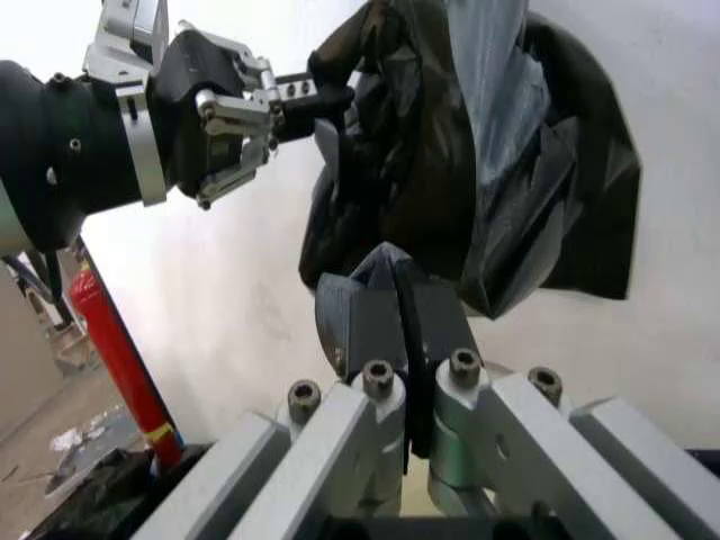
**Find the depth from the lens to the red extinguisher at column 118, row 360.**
The camera is separated from the red extinguisher at column 118, row 360 by 85.4 centimetres.

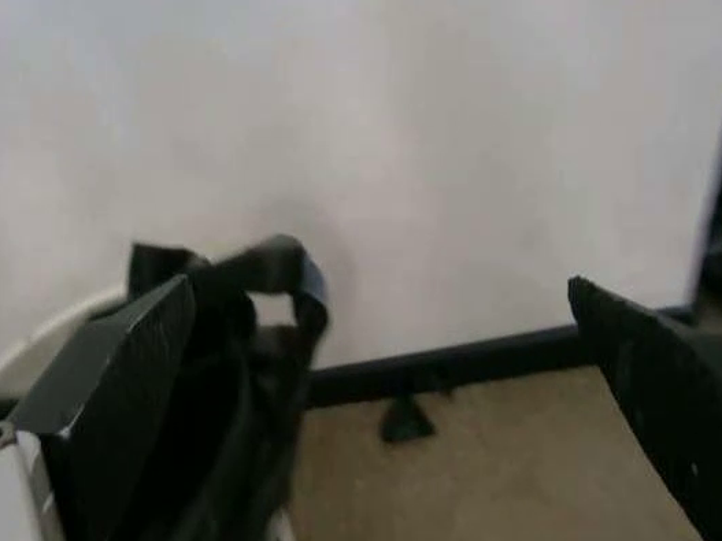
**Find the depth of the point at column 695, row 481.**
The camera is separated from the point at column 695, row 481 by 8.6 centimetres.

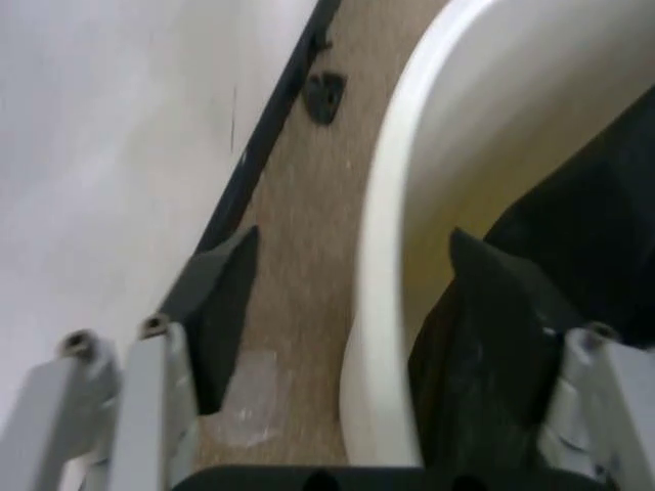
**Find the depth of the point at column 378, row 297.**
The camera is separated from the point at column 378, row 297 by 9.5 centimetres.

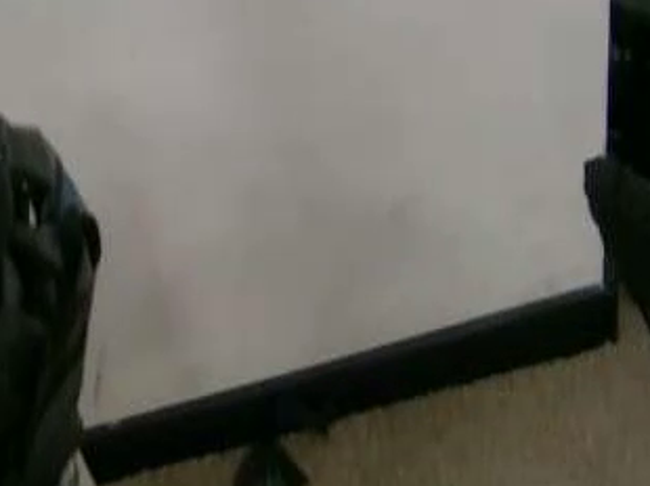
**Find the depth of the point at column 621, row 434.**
The camera is separated from the point at column 621, row 434 by 61.6 centimetres.

